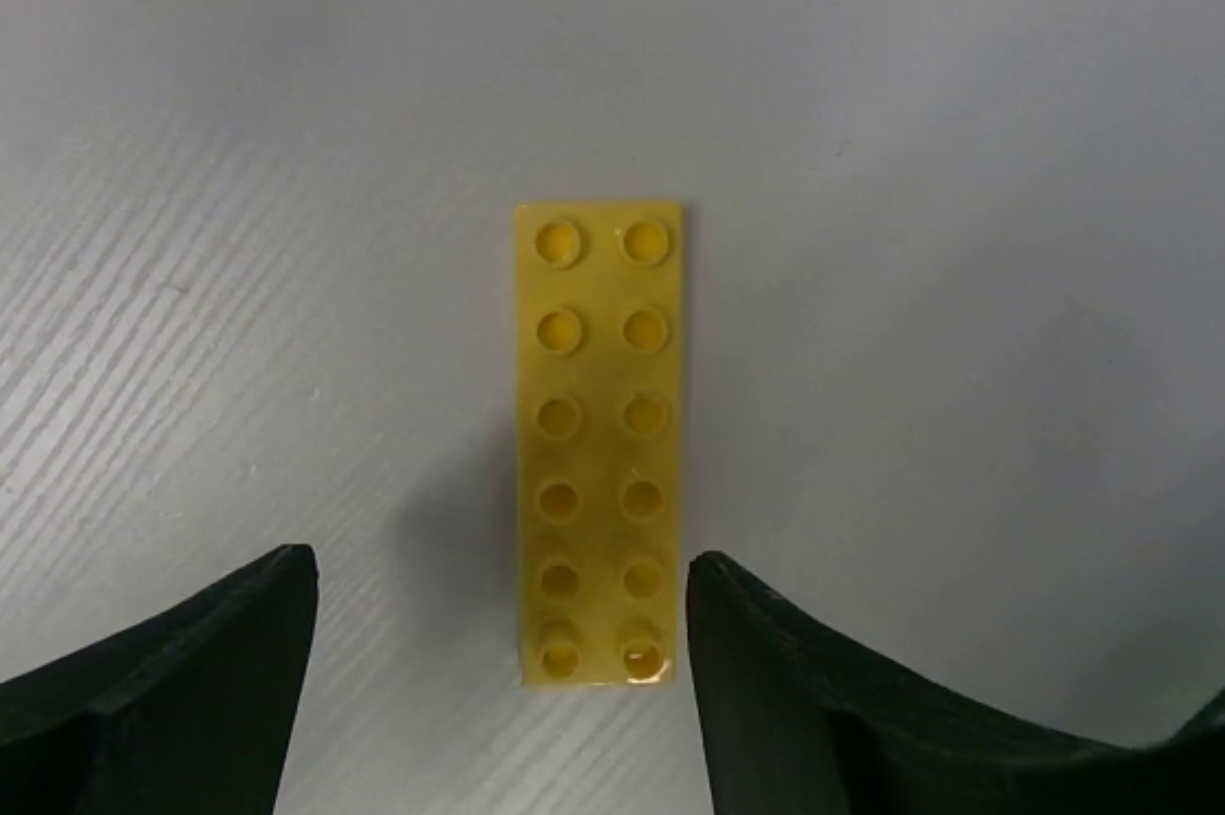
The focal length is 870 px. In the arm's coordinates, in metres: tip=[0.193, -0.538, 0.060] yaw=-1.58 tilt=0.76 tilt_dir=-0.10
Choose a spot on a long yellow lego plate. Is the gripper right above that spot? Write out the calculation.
Long yellow lego plate: pixel (600, 441)
Going straight down, the gripper lands at: (488, 534)
Error right in the picture ≈ 0.021 m
Error up in the picture ≈ 0.020 m
Picture right, in the arm's axes = (cos(yaw), sin(yaw)) = (cos(-1.58), sin(-1.58)) = (-0.009, -1.000)
Picture up, in the arm's axes = (-sin(yaw), cos(yaw)) = (1.000, -0.009)
Move = error right × picture right + error up × picture up = 0.021 × (-0.009, -1.000) + 0.020 × (1.000, -0.009) = (0.020, -0.021) m
Target = tip + move = (0.193, -0.538) + (0.020, -0.021) = (0.213, -0.559) m
Distance to move = √(0.020² + (-0.021)²) = 0.029 m
Lined up (within 0.02 m)? 0.029 ≥ 0.02, so no
